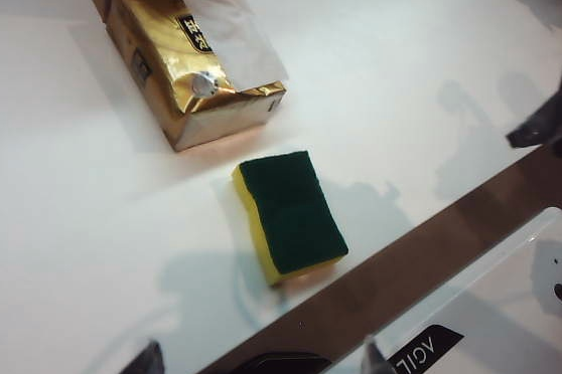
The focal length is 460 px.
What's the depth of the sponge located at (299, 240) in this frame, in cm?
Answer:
approximately 37.7 cm
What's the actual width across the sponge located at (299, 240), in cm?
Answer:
approximately 7.0 cm
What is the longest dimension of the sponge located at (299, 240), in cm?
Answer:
approximately 10.4 cm
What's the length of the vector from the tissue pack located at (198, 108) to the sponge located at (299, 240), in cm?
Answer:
approximately 13.4 cm
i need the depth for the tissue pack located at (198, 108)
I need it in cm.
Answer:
approximately 35.9 cm
